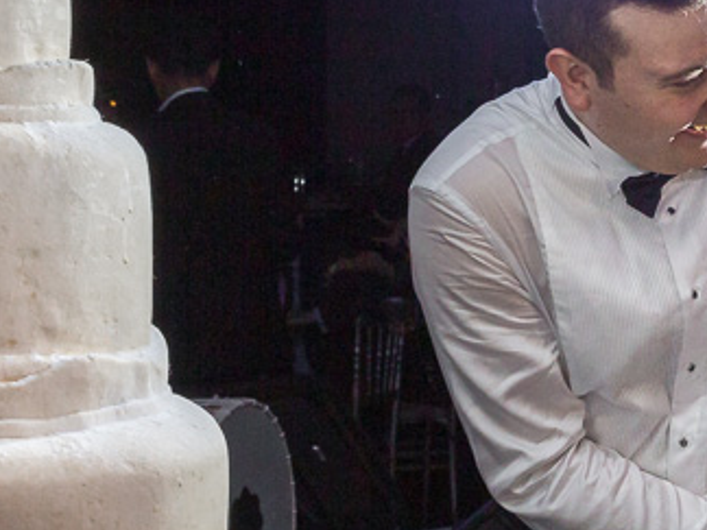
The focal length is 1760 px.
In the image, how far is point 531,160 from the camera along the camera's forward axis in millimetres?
2599

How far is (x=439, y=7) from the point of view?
15.7 meters

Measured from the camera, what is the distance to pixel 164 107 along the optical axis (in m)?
5.77

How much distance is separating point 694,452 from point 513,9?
38.1 feet

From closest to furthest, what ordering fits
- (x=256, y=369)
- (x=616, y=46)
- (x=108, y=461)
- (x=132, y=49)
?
1. (x=108, y=461)
2. (x=616, y=46)
3. (x=256, y=369)
4. (x=132, y=49)

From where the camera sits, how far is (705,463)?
2.55m

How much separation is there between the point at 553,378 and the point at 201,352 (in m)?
3.42

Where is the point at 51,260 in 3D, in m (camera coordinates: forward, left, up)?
(1.68, 0.28, 0.00)

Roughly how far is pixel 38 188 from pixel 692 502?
1.17 metres

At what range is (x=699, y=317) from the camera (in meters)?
2.53

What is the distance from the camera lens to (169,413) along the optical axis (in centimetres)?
179

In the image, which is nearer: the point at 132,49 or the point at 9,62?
the point at 9,62

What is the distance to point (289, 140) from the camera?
18019mm

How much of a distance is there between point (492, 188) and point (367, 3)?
14.5 meters

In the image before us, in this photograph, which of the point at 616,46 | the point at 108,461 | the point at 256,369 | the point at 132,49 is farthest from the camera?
the point at 132,49

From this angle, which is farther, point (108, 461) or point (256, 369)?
point (256, 369)

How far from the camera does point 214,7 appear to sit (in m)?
17.7

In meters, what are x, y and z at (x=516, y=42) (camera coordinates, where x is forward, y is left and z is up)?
(13.95, -1.29, 1.76)

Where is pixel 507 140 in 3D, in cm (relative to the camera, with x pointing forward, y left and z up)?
(262, -23, 18)

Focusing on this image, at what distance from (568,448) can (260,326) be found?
3527mm

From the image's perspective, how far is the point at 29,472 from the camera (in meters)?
1.59

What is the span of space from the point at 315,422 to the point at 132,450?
14.9ft

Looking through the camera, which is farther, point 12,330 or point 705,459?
point 705,459
